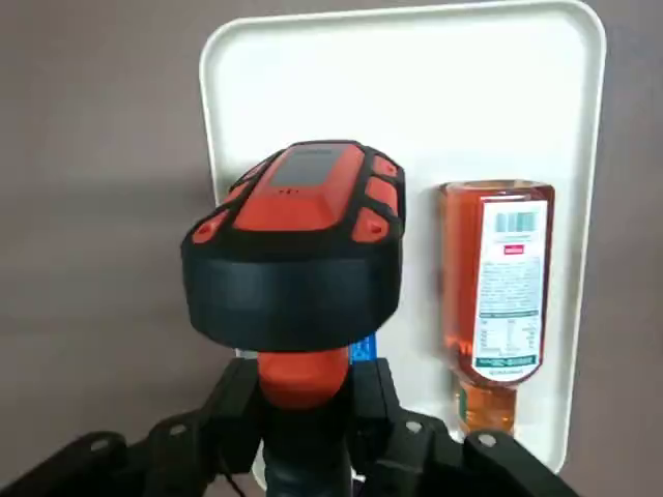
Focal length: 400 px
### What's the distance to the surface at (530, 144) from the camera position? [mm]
282mm

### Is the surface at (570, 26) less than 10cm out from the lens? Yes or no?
No

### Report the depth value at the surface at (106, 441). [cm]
9.2cm

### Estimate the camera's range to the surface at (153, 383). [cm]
33.3cm

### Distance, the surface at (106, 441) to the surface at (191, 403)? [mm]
267mm

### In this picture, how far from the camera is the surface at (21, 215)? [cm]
30.0cm

